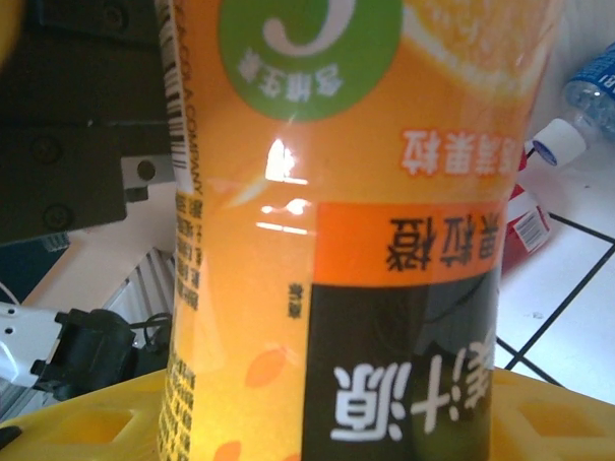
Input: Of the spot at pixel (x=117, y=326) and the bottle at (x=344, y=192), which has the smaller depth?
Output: The bottle at (x=344, y=192) sits closer.
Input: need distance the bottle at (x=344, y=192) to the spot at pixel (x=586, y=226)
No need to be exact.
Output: Just about 30 cm.
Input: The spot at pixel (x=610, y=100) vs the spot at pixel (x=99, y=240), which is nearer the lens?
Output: Going with the spot at pixel (x=610, y=100).
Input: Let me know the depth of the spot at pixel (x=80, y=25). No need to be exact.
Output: Depth: 9 cm.
